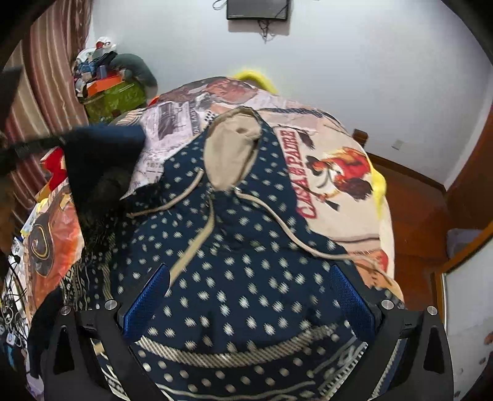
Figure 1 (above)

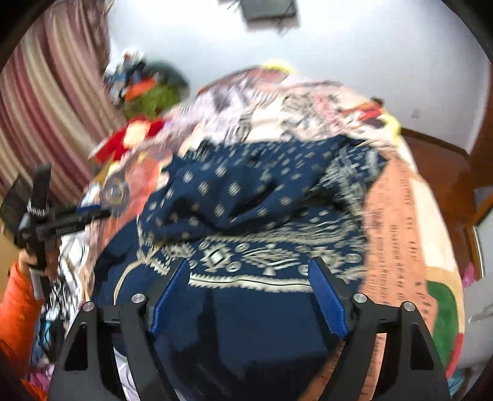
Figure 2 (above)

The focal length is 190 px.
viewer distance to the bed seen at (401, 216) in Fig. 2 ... 208 mm
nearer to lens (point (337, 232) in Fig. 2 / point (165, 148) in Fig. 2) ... point (337, 232) in Fig. 2
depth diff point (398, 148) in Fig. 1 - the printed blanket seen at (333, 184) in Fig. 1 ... 845 mm
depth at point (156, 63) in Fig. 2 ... 1156 mm
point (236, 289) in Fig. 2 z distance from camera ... 143 mm
